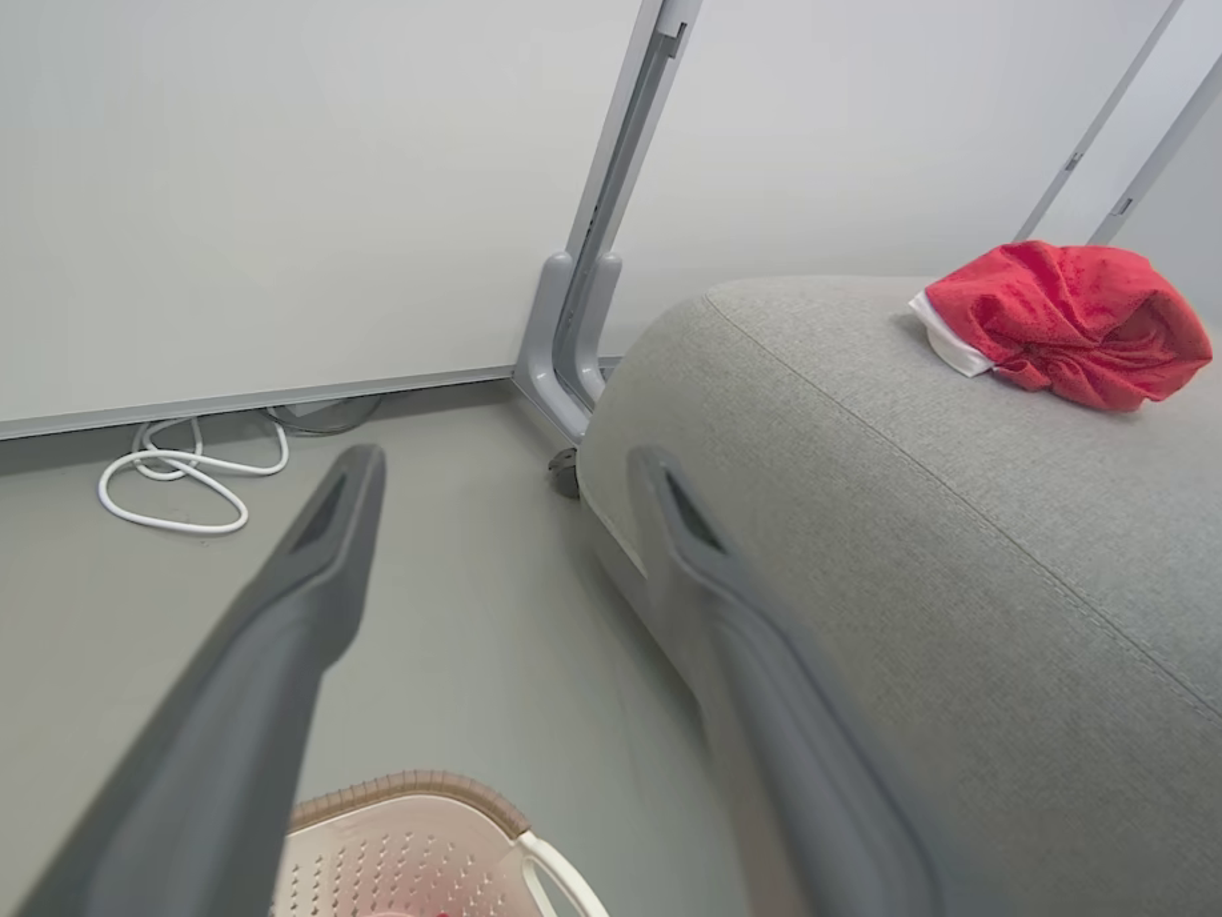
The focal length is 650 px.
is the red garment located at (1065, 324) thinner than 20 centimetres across Yes
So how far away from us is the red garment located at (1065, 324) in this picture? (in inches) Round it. 16
